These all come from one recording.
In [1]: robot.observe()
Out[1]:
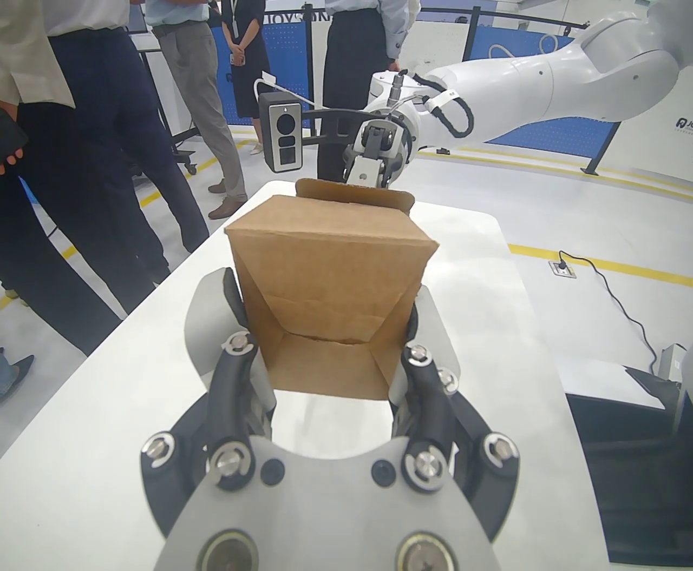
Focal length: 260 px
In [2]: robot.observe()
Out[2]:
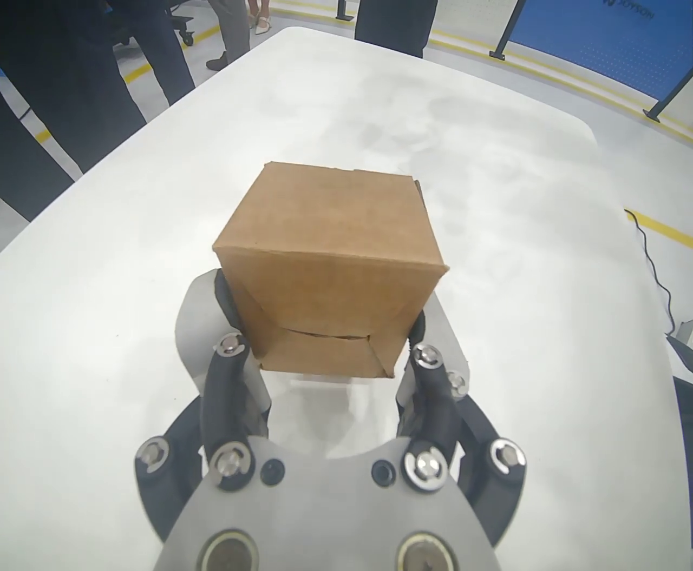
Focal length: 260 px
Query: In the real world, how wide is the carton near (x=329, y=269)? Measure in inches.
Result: I'd estimate 3.0 inches.
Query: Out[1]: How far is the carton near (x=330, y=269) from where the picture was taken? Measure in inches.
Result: Roughly 3.6 inches.
